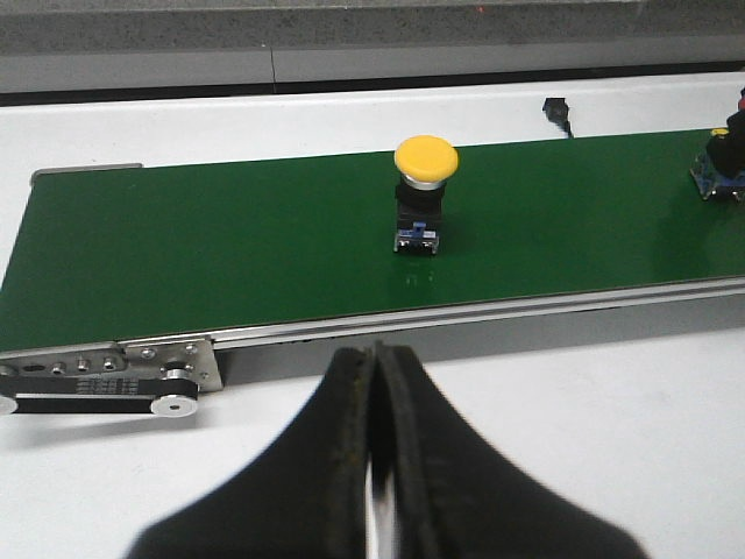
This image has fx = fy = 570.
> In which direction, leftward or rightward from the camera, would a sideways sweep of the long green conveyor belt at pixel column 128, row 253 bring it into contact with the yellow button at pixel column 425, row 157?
rightward
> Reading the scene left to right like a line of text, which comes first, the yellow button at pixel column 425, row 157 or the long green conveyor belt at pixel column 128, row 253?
the long green conveyor belt
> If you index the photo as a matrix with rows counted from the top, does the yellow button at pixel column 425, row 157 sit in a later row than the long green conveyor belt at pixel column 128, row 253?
no
